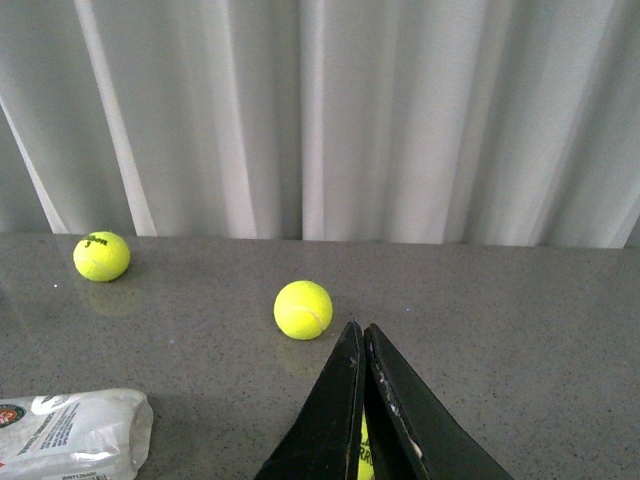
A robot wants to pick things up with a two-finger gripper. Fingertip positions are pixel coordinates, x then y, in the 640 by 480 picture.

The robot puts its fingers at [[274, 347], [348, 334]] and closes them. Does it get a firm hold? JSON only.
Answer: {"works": false, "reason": "misses"}

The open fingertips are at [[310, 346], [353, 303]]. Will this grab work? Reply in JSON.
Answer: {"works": false, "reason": "misses"}

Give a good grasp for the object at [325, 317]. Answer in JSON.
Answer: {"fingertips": [[267, 317], [339, 309]]}

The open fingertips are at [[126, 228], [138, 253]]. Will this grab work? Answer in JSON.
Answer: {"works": false, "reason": "misses"}

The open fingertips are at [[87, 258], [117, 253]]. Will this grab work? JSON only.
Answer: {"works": false, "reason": "too_narrow"}

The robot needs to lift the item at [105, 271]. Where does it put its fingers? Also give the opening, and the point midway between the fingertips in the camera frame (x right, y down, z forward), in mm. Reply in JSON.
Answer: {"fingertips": [[66, 262], [136, 249]], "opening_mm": 89, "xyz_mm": [-304, 15, 552]}

